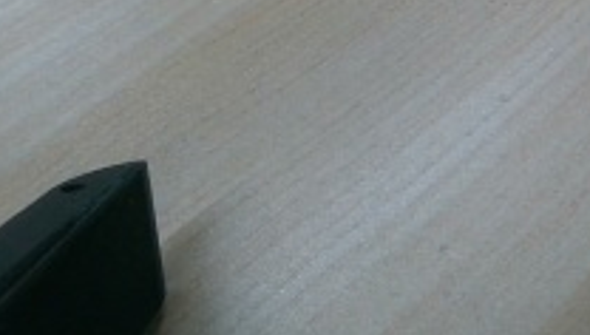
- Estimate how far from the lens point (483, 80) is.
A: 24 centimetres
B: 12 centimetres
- B
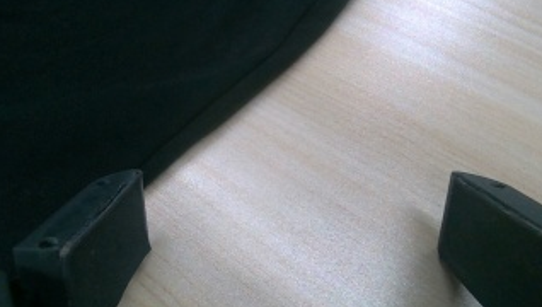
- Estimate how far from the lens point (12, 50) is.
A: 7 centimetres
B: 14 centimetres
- B
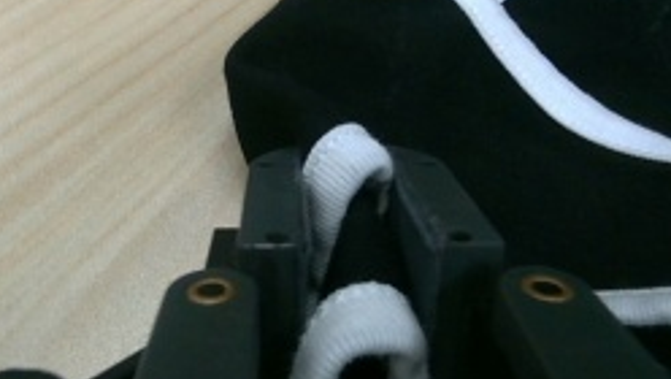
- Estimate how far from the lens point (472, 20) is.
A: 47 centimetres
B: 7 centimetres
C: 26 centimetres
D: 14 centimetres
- D
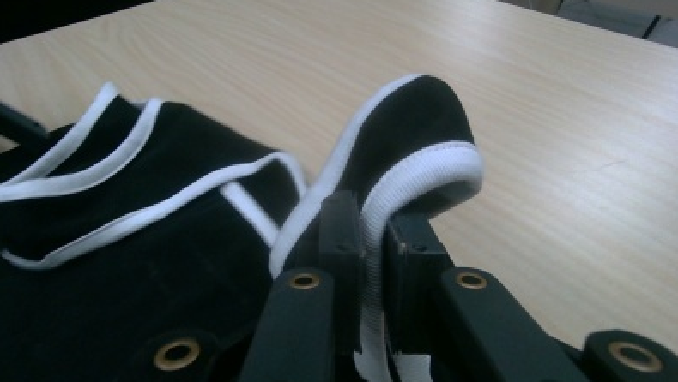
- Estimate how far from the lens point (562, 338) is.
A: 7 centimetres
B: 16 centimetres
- B
